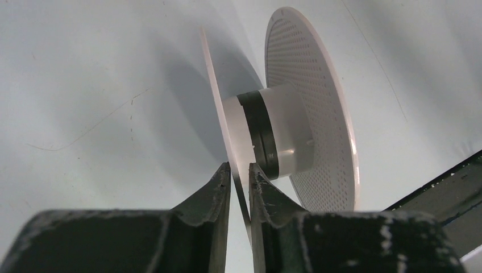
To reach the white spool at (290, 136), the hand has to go right.
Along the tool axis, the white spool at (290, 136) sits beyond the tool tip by 0.04 m.
